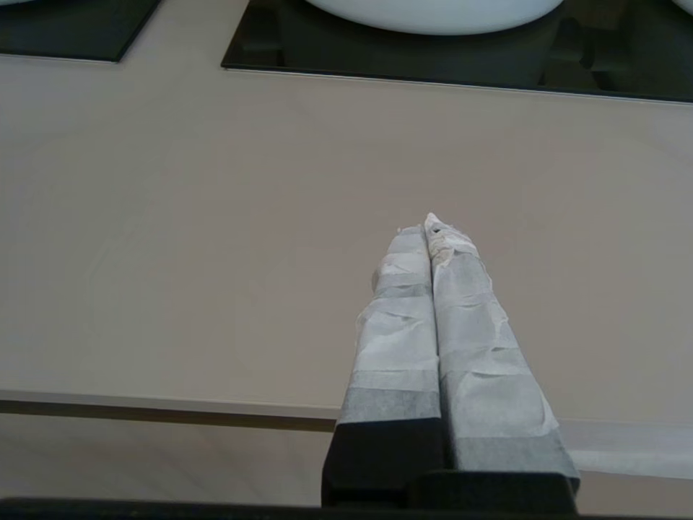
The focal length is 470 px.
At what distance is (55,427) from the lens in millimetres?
232

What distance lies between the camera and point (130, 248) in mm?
286

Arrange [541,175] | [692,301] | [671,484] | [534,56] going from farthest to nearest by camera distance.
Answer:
[534,56] → [541,175] → [692,301] → [671,484]

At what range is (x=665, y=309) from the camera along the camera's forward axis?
0.25 meters

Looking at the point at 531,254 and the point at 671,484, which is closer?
the point at 671,484

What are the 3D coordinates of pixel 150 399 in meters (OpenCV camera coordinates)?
(-0.094, 0.068, 0.235)

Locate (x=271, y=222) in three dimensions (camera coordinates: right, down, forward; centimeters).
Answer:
(-4.5, -2.3, 29.3)

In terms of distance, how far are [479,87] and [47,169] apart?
12.47 inches

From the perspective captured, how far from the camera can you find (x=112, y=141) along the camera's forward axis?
0.34 m

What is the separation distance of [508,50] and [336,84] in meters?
0.15

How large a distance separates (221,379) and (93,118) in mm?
234

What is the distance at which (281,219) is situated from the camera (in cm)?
29.5

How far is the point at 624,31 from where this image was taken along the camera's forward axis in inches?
15.56

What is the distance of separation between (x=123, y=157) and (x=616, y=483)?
1.152 ft

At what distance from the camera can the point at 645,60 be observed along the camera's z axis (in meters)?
0.37

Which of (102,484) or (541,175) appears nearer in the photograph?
(102,484)

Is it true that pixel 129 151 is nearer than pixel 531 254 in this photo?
No

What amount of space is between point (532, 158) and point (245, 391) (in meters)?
0.24

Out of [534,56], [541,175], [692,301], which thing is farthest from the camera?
[534,56]

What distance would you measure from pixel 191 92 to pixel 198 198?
0.363 ft

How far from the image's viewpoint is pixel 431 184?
0.31 meters

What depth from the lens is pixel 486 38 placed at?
0.39m

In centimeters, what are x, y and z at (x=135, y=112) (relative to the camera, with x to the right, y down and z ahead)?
(-15.4, -10.8, 35.6)
